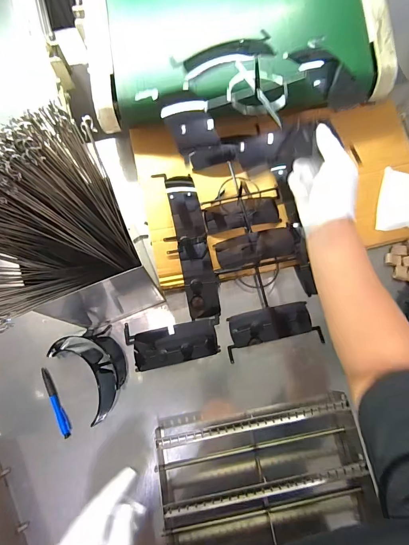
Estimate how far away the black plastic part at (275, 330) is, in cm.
64.9
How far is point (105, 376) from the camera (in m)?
0.508
